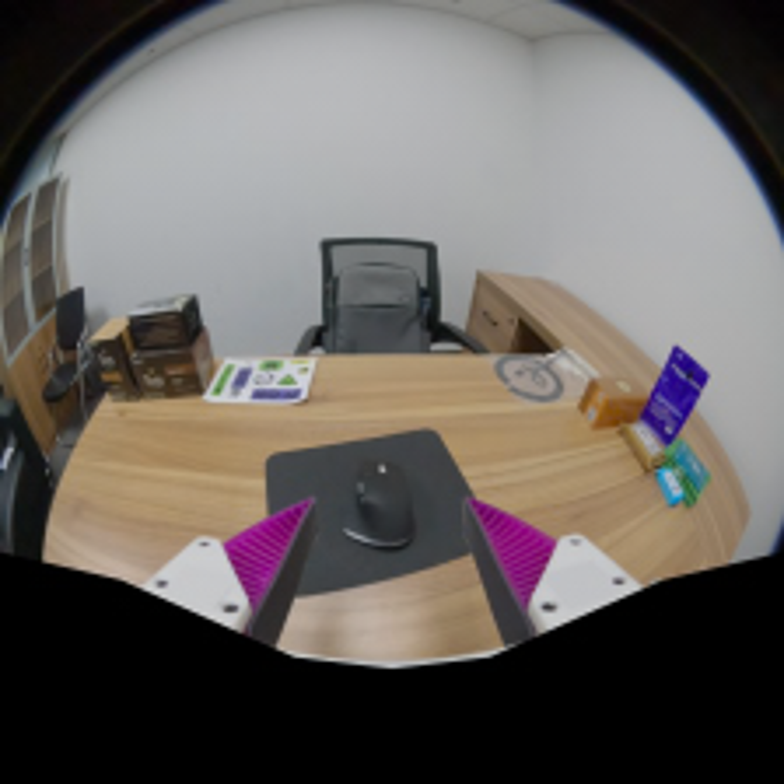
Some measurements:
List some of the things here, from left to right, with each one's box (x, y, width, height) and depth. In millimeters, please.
1. brown cardboard box: [130, 326, 84, 73], 435 mm
2. white sticker sheet: [203, 357, 112, 49], 534 mm
3. black mouse pad: [266, 430, 206, 165], 387 mm
4. black office chair: [294, 238, 192, 116], 949 mm
5. black chair: [294, 238, 192, 119], 977 mm
6. black computer mouse: [343, 462, 73, 88], 332 mm
7. wooden cabinet: [466, 273, 94, 81], 1186 mm
8. brown cardboard box: [578, 378, 73, 49], 455 mm

